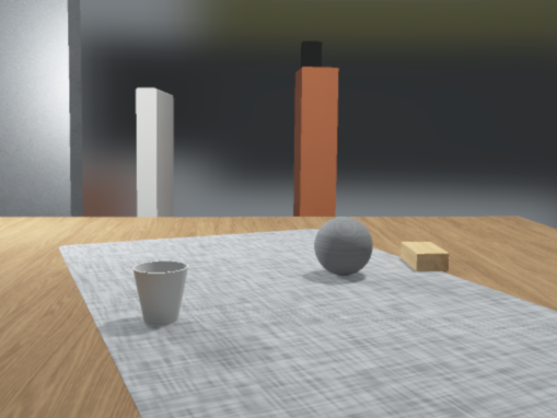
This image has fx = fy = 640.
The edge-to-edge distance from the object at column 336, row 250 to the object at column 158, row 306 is 7.2 inches.
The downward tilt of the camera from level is 8 degrees.
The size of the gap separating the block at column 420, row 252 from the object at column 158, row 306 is 11.7 inches.
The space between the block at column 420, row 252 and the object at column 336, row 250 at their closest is 2.3 inches.
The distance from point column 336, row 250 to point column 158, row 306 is 8.8 inches.
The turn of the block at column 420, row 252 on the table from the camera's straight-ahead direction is 3 degrees.
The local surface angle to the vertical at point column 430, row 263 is 0 degrees.
